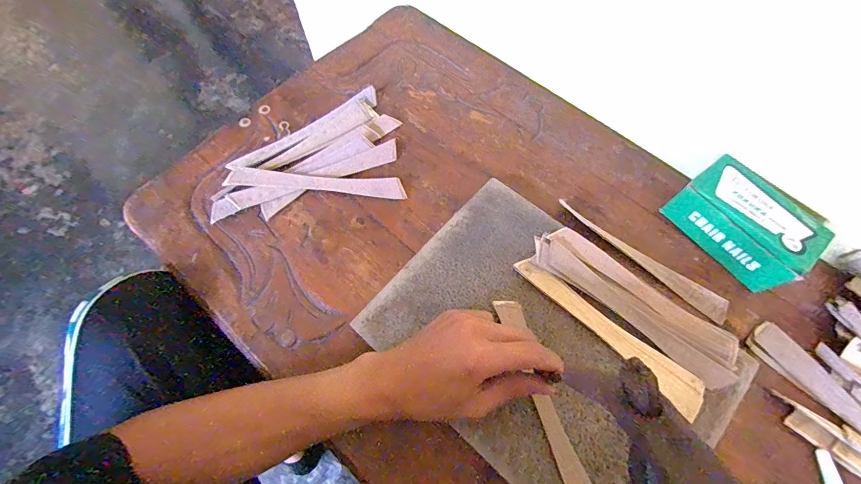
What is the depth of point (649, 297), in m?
0.353
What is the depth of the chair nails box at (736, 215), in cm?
38.6
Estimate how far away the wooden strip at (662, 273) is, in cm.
39.1
